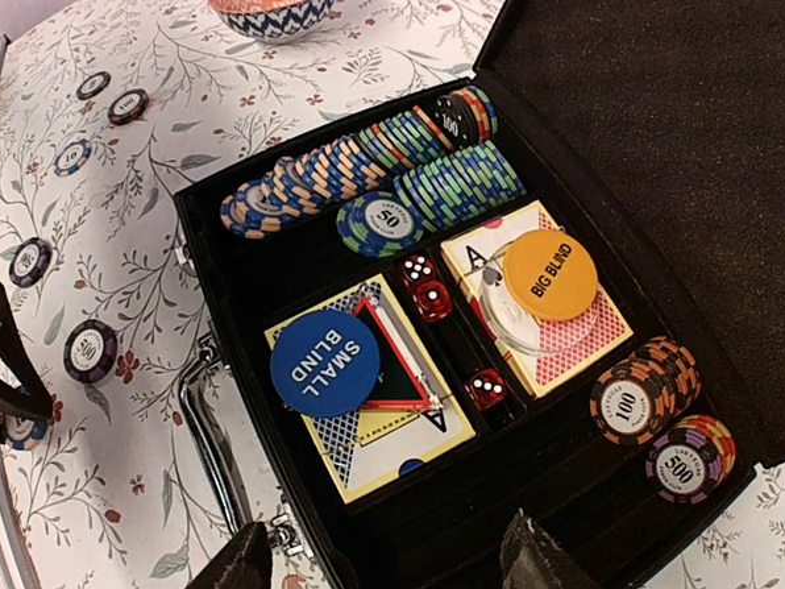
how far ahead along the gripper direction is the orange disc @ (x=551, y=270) 0.129 m
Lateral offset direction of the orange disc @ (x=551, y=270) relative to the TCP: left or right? right
